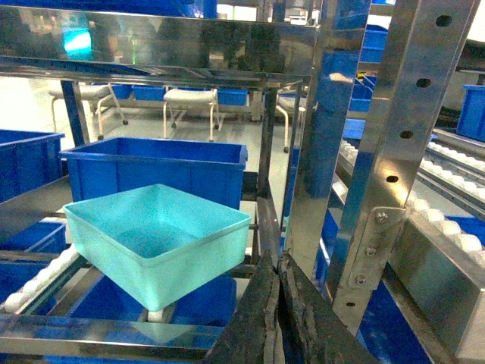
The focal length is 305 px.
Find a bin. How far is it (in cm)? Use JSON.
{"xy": [152, 235], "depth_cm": 73.5}
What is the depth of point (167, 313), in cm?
50.8
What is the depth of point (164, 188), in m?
0.79
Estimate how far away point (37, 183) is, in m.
1.02
